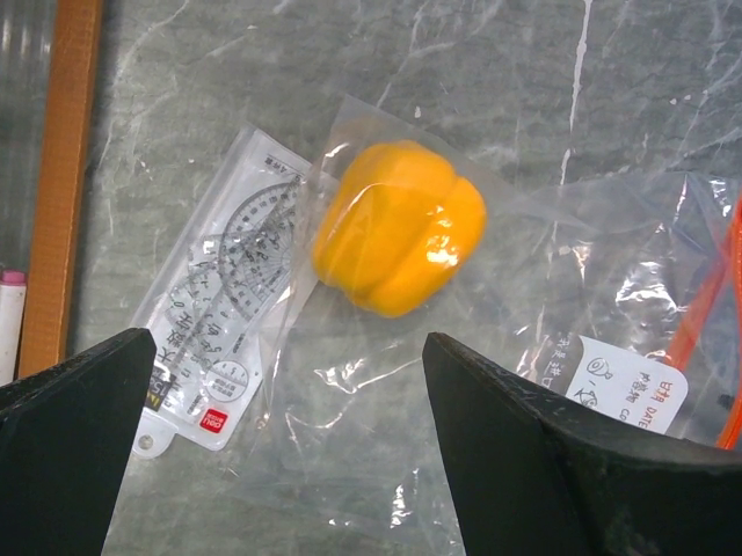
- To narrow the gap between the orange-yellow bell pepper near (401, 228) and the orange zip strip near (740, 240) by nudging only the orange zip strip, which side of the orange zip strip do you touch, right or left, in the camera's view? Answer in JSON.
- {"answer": "right"}
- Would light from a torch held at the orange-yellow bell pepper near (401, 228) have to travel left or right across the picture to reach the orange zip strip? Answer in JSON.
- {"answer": "right"}
